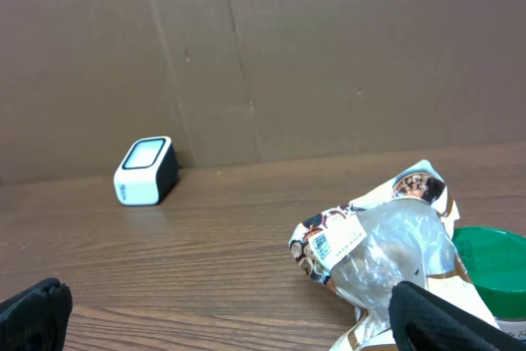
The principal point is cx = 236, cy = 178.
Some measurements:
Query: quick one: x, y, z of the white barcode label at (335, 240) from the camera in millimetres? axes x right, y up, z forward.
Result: [85, -54, 276]
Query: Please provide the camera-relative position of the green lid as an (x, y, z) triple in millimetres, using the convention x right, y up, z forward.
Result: [180, -58, 210]
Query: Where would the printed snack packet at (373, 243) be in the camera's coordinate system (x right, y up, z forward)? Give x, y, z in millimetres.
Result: [106, -51, 251]
